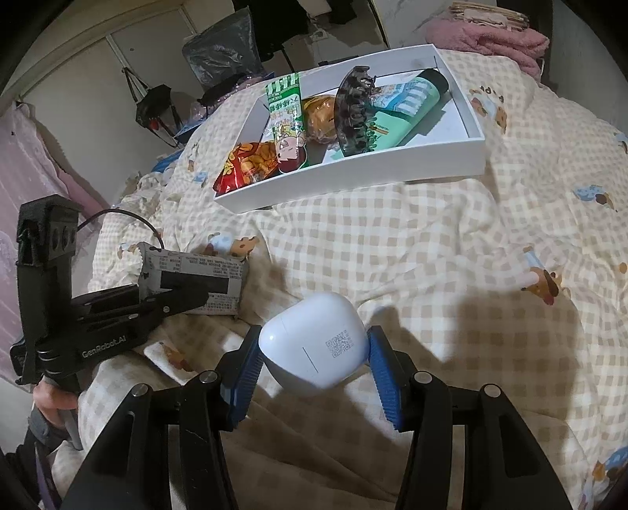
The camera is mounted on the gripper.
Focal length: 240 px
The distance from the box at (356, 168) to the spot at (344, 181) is 18mm.
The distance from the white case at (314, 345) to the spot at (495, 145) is 269mm.
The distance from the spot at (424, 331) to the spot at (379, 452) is 70mm.
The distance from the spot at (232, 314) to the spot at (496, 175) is 281mm.
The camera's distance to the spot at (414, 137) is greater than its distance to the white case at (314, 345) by 74mm.
